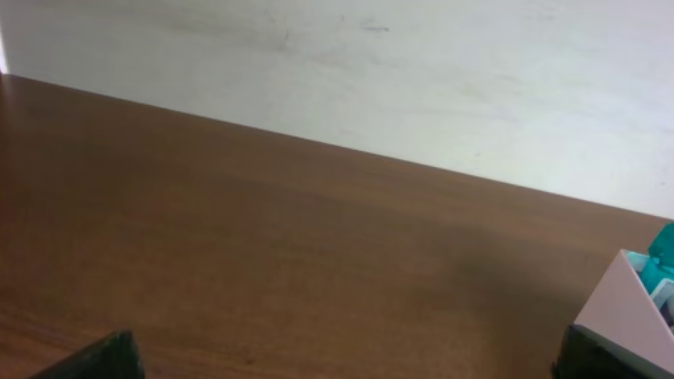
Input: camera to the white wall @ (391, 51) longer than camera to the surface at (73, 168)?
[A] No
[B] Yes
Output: B
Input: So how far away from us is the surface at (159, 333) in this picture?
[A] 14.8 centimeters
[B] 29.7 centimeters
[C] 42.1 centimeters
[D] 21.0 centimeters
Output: B
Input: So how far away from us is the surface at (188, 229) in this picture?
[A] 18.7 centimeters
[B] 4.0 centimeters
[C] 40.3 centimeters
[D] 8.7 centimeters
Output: C
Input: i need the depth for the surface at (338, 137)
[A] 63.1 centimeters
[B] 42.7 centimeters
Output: A
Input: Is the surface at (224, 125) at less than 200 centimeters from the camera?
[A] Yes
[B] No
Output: A
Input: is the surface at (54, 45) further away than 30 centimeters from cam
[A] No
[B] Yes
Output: B
